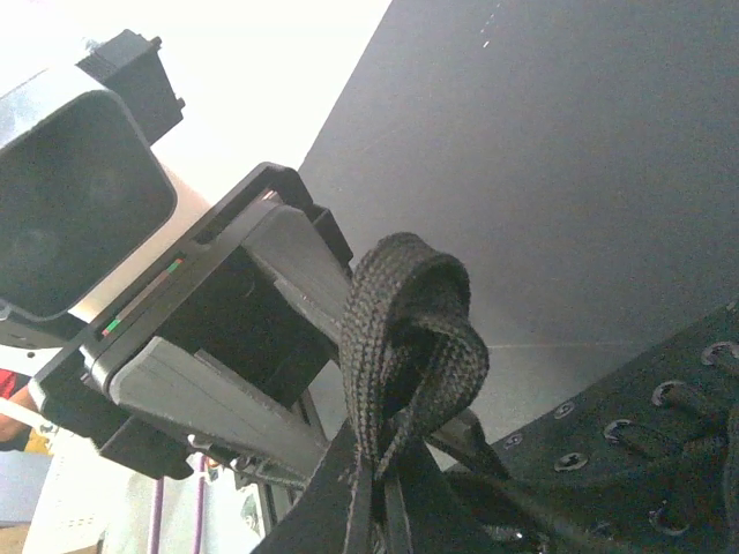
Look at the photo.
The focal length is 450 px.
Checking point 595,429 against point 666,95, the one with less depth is point 595,429.
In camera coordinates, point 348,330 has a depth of 7 centimeters.
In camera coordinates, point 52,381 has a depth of 12 centimeters.
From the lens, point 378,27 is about 58 centimeters away.
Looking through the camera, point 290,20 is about 57 centimeters away.
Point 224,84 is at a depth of 59 centimeters.
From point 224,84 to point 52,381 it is 55 centimeters.
